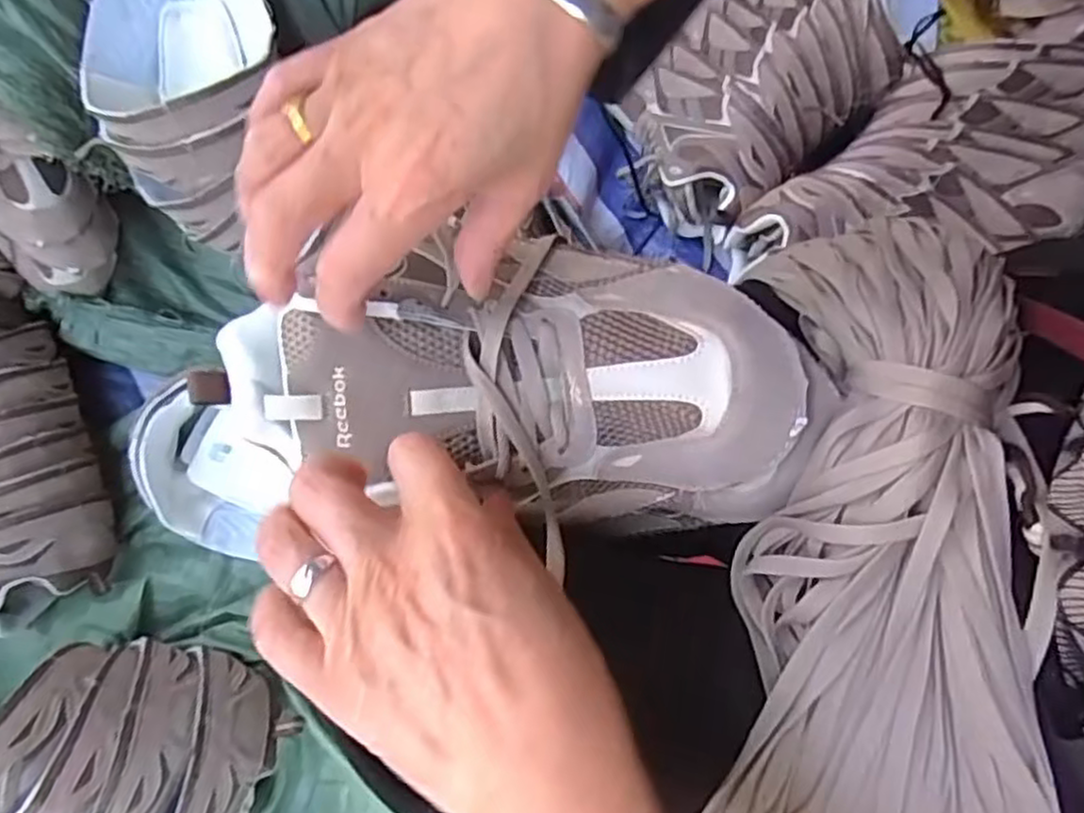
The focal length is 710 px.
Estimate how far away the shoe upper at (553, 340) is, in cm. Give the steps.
Edge pixels: (275, 332), (823, 430)
Real size: about 24.9 cm
Size in pixels = sqrt((823 - 275)^2 + (430 - 332)^2) = 557 px
Distance from the camera = focal length * real size / size in pixels = 710 * 24.9 / 557 = 31.7 cm
